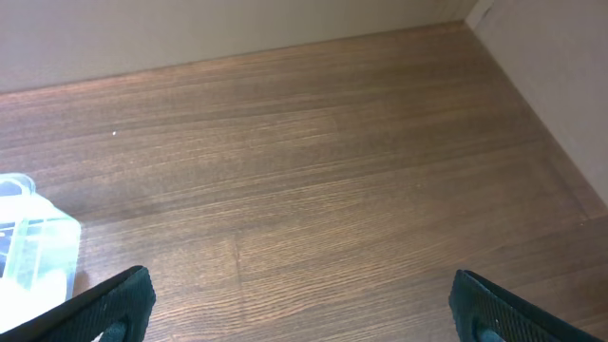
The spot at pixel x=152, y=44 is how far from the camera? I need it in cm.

Approx. 42.8 cm.

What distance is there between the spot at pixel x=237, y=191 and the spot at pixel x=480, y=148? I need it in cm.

Approx. 34.5 cm.

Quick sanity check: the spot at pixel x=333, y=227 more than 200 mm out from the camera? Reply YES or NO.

YES.

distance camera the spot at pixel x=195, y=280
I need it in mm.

Approx. 335 mm.

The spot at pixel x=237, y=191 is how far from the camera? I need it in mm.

Approx. 385 mm.

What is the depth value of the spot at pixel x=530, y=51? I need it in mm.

Approx. 467 mm.

